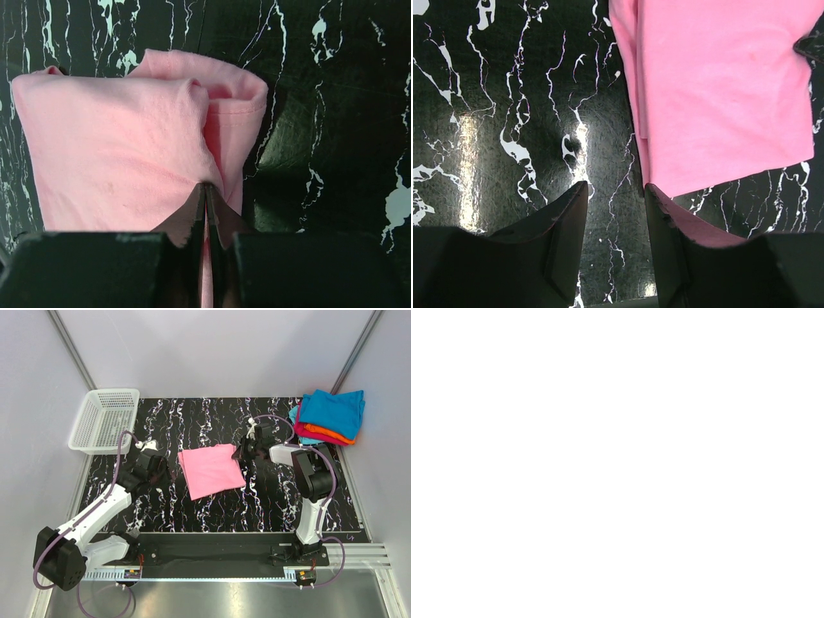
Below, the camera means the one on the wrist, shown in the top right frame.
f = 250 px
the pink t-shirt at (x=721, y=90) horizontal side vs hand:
Right
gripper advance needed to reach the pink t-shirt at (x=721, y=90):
14.2cm
